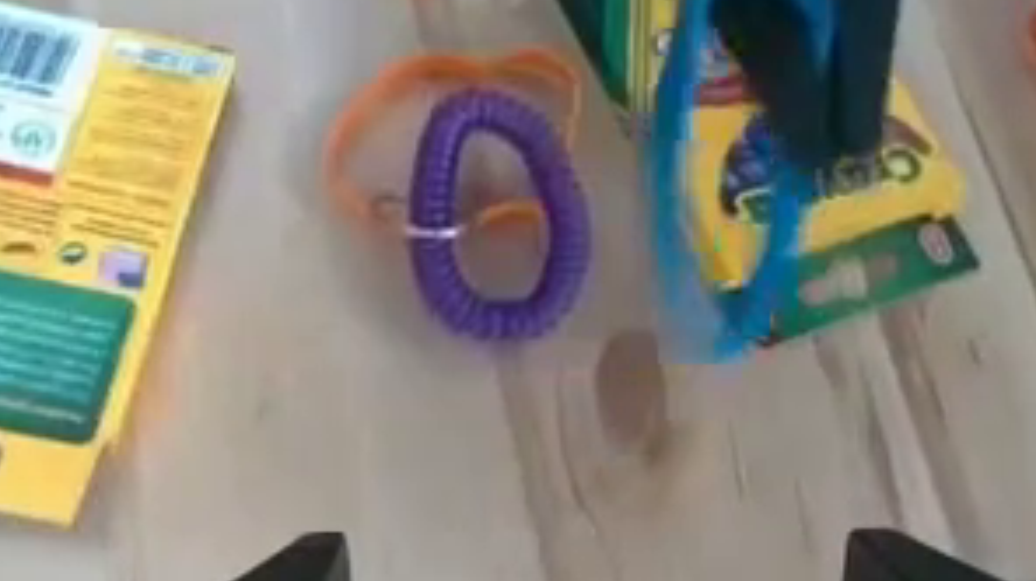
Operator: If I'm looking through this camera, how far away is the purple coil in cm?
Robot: 25.8
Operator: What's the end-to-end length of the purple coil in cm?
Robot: 5.8
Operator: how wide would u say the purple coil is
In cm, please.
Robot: 4.0
